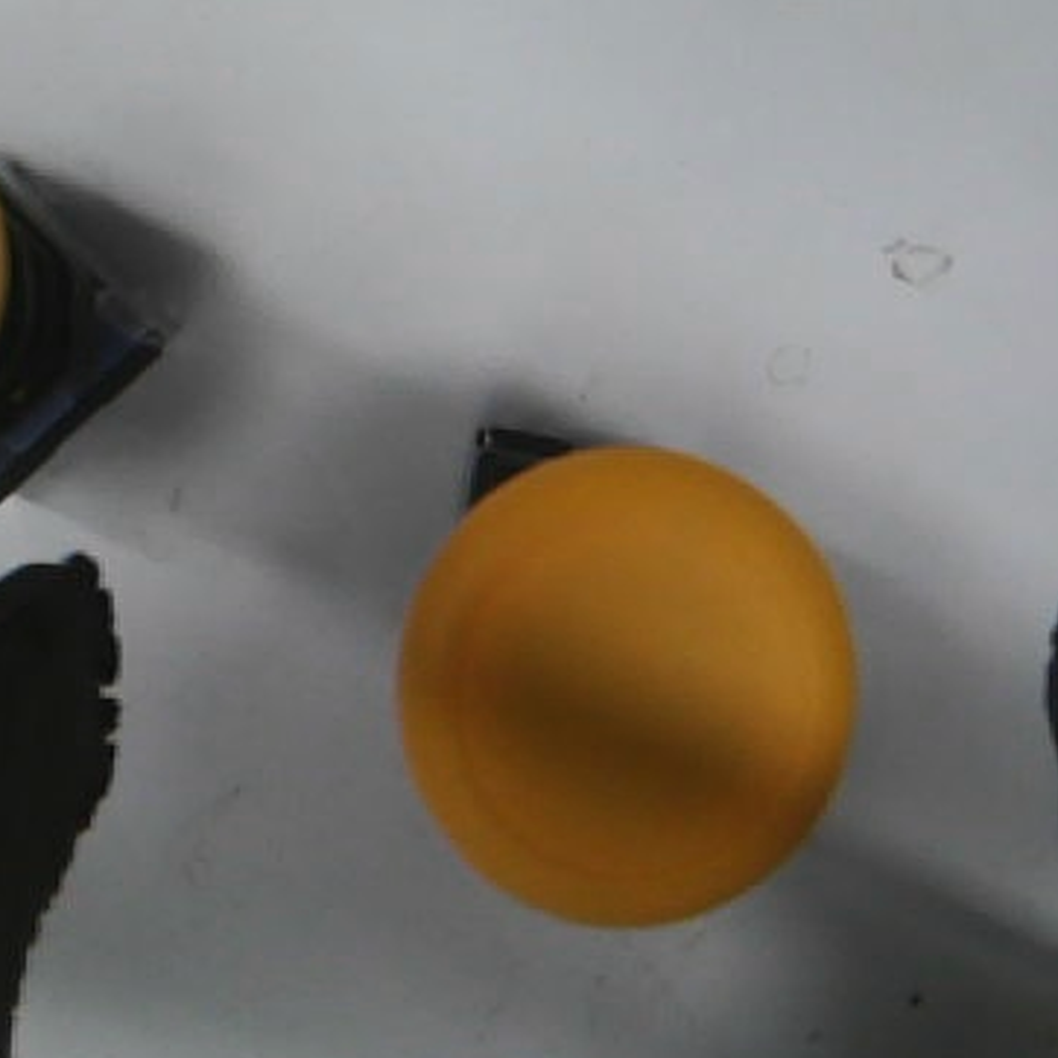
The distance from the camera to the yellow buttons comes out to 0.12 m.
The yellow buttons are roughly 0.04 m across.
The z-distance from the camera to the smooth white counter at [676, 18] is 0.20 m.
